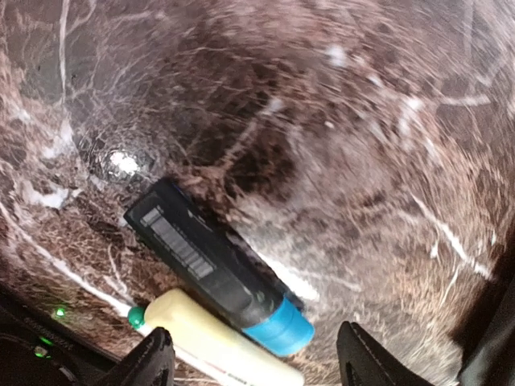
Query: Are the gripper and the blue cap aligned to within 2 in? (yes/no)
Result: yes
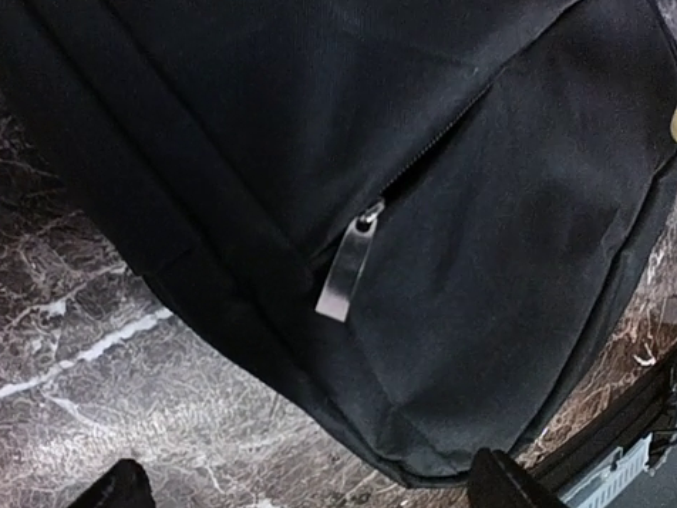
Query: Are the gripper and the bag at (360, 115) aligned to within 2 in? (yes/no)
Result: no
